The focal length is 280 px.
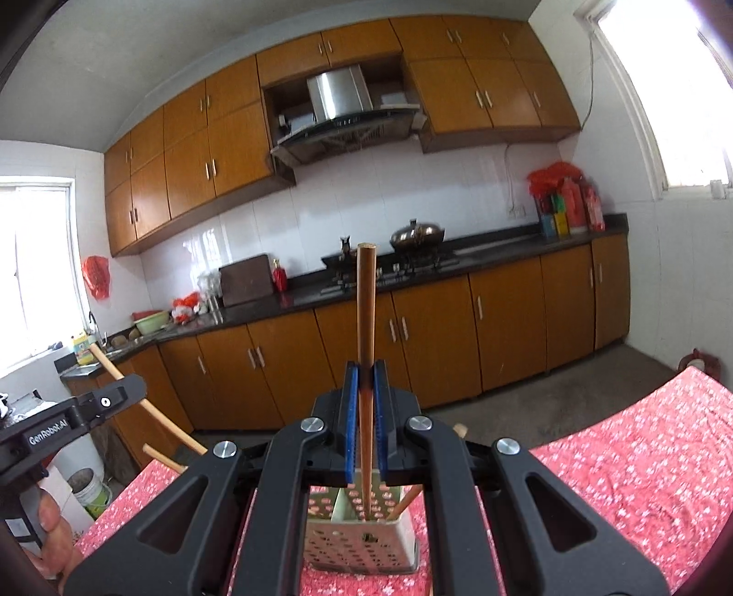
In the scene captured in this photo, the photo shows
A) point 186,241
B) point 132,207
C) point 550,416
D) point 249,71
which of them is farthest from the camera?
point 186,241

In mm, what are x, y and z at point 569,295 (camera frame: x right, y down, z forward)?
(1100, -17, 1244)

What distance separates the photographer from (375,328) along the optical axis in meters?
1.34

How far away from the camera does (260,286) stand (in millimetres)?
1844

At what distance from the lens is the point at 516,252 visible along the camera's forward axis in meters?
1.28

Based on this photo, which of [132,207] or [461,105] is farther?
[132,207]

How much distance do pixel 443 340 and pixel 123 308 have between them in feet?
7.79

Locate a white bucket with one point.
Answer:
(91,493)

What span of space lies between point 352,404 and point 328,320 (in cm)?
127.2

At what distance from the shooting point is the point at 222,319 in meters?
1.48

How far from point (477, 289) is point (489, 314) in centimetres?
14.1

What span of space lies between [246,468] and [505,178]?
2.08m

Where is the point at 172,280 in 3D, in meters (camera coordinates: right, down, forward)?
(-1.625, -0.149, 1.972)

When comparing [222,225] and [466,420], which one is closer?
[466,420]

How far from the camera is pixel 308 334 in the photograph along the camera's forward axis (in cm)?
136.4

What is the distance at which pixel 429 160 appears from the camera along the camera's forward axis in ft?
5.54

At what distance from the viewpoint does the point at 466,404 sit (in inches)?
56.06

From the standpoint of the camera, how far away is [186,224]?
1729 millimetres
